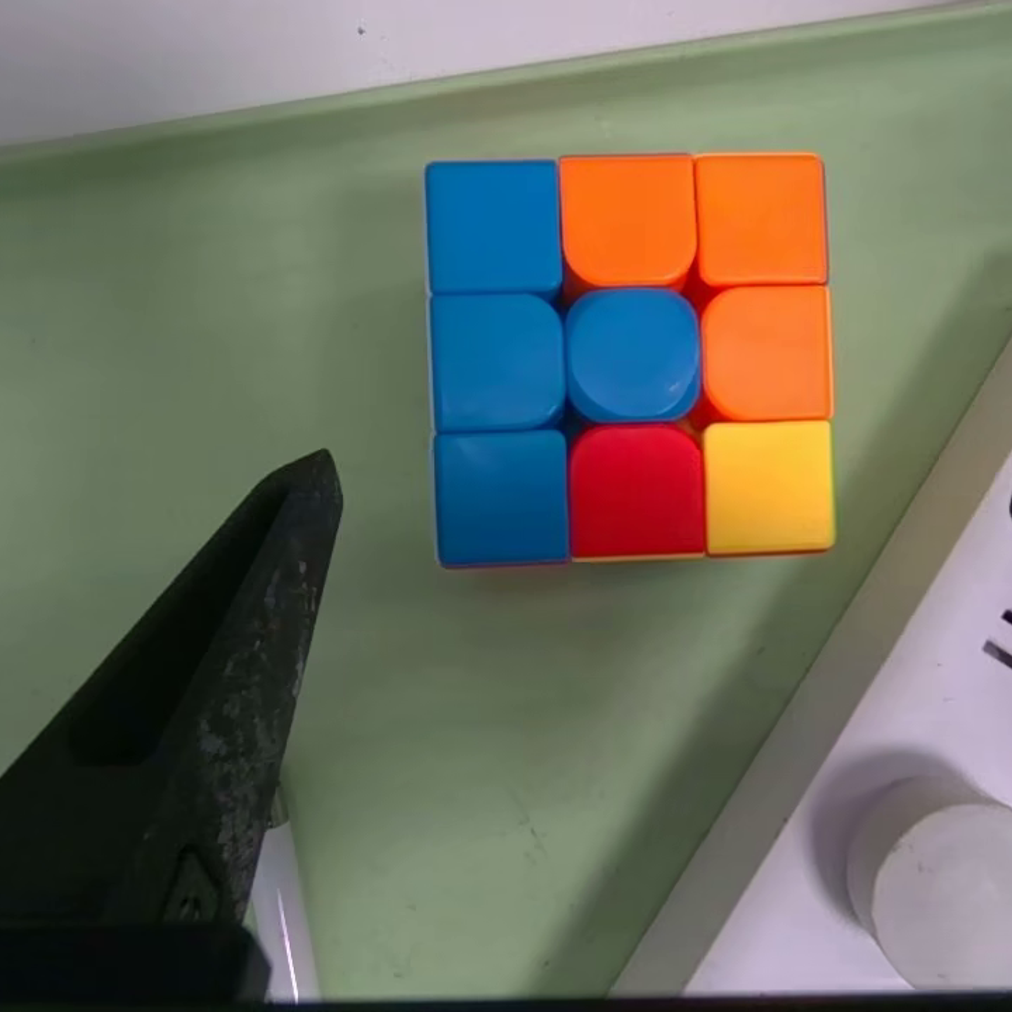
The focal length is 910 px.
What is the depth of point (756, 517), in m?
0.13
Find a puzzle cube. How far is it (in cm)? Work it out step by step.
Location: (630, 359)
Endpoints: (624, 156), (637, 558)
Apparent size = √((637 - 624)² + (558 - 156)²) = 402 px
Physical size ≈ 5.6 cm
Distance = focal length × physical size / apparent size = 910 × 5.6 / 402 = 12.7 cm
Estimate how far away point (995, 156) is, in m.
0.19
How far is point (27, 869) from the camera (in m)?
0.06
